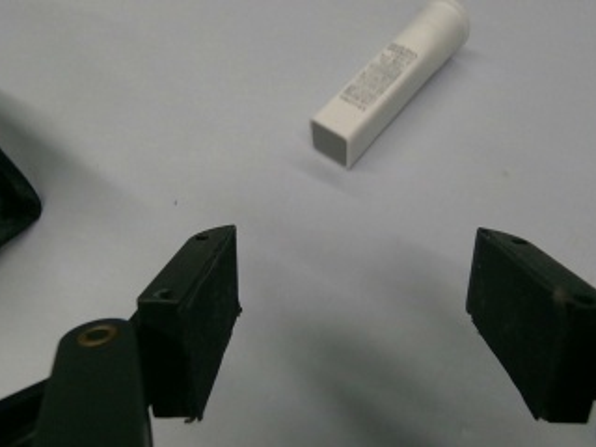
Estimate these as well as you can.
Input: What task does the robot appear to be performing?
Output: Approaching an object to grasp it
Input: From this vantage point, how far off is the spot at pixel (176, 53), in inches?
Output: ~8.1 inches
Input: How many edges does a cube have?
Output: Twelve edges
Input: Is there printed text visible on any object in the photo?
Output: Yes, there is small printed text on the side of the white object.
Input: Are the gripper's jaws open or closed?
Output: The gripper's jaws are open.
Input: How far from the camera would you say the spot at pixel (75, 144) is, in inches?
Output: ~7.1 inches
